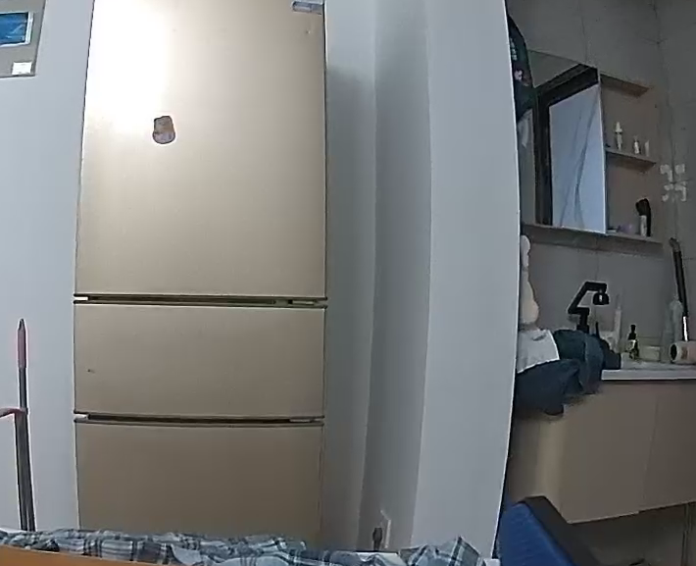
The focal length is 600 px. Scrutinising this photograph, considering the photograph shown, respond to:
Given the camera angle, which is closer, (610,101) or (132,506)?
(132,506)

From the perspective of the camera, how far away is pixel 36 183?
157.5 cm

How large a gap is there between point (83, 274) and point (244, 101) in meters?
0.493

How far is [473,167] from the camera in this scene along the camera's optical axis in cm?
142.3

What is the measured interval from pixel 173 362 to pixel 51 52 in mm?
1115

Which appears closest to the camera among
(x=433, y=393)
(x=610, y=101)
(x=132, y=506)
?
(x=132, y=506)

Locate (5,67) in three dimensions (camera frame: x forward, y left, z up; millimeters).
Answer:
(1558, 1023, 693)

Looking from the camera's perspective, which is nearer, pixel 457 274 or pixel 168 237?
pixel 168 237

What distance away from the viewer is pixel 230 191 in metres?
1.211

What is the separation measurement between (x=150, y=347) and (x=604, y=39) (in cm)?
197.4

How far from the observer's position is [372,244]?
1.808 metres

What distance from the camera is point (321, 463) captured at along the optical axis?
4.057ft

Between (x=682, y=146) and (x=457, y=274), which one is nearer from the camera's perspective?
(x=457, y=274)

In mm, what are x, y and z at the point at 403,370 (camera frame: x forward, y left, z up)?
(1536, -145, -221)

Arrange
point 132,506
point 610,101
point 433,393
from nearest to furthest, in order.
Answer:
1. point 132,506
2. point 433,393
3. point 610,101

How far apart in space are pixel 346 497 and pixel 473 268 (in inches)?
32.84

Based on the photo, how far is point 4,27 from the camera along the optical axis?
1557mm

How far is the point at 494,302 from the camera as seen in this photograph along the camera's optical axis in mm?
1423

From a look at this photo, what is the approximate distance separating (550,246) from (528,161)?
0.299 metres

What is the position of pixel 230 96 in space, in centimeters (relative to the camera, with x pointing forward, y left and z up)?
(121.7, 23.7, 39.7)

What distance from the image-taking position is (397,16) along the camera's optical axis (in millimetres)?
1620

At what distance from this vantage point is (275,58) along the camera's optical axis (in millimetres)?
1242

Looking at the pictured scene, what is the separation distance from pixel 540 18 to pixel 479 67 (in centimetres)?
79.1
